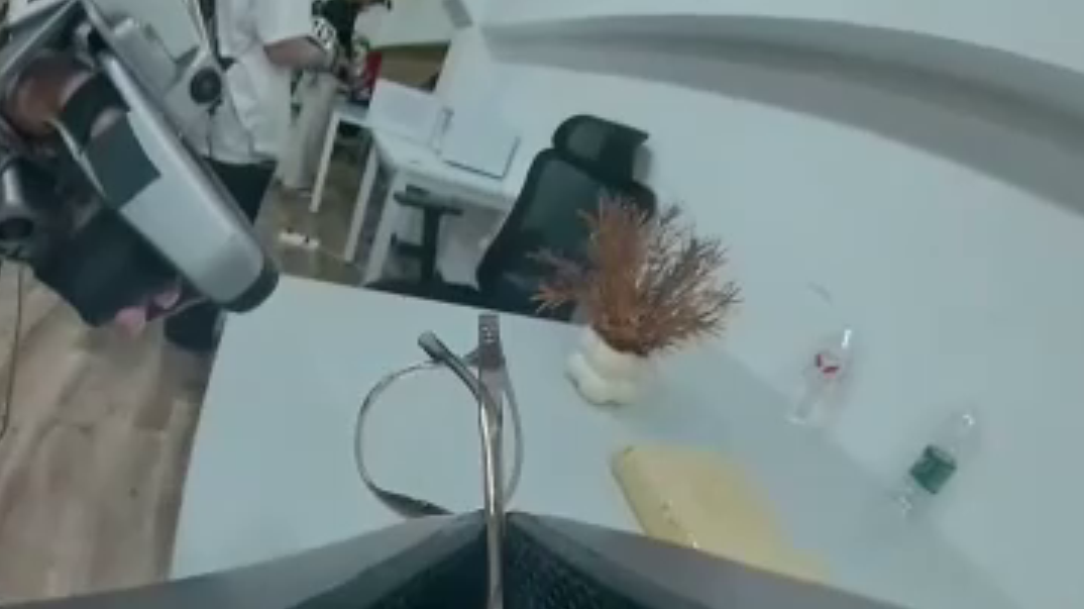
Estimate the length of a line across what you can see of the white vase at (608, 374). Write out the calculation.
Real size ≈ 10.4 cm
Edge pixels: (570, 354), (640, 391)
Apparent size = √((640 - 570)² + (391 - 354)²) = 79 px
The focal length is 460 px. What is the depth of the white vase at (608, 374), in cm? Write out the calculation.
Distance from the camera = focal length × real size / apparent size = 460 × 10.4 / 79 = 60.6 cm
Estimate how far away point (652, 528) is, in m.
0.386
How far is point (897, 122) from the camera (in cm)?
70.0
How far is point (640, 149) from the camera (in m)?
1.360
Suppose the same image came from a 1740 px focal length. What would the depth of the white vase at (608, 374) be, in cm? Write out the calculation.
Distance from the camera = focal length × real size / apparent size = 1740 × 10.4 / 79 = 229.1 cm
